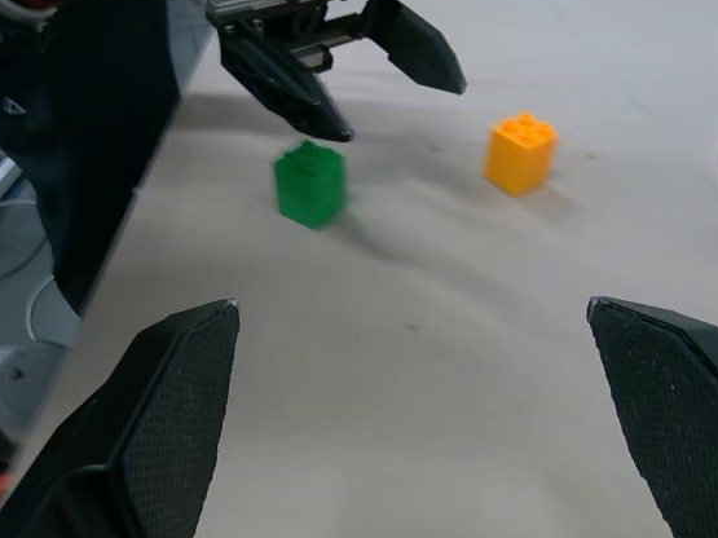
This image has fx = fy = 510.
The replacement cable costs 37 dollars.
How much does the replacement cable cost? The replacement cable costs 37 dollars.
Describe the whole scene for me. Two small studded blocks, one green and one orange, sit on a plain light grey surface. Two dark gripper fingers reach in from the lower corners, and another black gripper hangs over the surface near the top. On the left, past the edge of the surface, there is a dark area with some cables.
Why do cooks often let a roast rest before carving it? Resting helps the meat hold on to its juices when it is cut.
Not the pixel distance, the real one: how far is the surface at (269, 32) from the orange-yellow cube at (522, 151)? Tell me briefly. I'd say 159 mm.
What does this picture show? It shows a robot's view of a light grey work surface with a green block, an orange block and a second black gripper nearby.
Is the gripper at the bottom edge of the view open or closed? The gripper is open, with its two fingers spread wide apart.
Could you estimate how far the orange-yellow cube at (522, 151) is from the camera? Tell me briefly. The depth is 303 mm.
